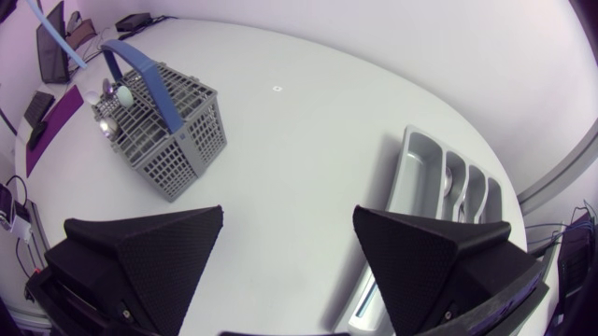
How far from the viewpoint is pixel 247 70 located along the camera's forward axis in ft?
1.575

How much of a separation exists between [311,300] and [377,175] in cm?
22.7

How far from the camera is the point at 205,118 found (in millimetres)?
259

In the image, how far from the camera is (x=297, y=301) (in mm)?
234

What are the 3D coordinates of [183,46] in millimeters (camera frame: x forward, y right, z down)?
(555, -344, -358)

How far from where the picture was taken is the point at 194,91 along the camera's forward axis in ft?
0.847

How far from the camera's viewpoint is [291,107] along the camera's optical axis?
0.416 meters

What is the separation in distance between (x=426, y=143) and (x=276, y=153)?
27.7cm

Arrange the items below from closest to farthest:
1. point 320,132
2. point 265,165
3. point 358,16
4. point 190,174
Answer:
point 190,174 → point 265,165 → point 320,132 → point 358,16

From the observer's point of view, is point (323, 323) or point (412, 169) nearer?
point (323, 323)

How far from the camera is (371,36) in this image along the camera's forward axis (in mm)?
500

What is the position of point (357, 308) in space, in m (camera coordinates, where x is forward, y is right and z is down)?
(0.226, 0.091, 0.207)

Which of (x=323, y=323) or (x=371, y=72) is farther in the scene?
(x=371, y=72)

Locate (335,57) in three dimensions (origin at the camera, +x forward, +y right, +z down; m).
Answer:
(0.541, 0.127, -0.280)

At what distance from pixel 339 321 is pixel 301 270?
90 mm

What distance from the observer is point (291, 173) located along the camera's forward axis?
33.8 cm

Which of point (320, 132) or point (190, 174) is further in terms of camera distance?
point (320, 132)

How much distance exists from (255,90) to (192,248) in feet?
1.361

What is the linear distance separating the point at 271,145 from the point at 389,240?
307 mm

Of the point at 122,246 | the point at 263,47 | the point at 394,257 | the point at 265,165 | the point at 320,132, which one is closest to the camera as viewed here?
the point at 122,246

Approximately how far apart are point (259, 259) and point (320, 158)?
0.620 feet

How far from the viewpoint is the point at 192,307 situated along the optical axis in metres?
0.213

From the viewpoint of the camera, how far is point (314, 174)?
13.36 inches
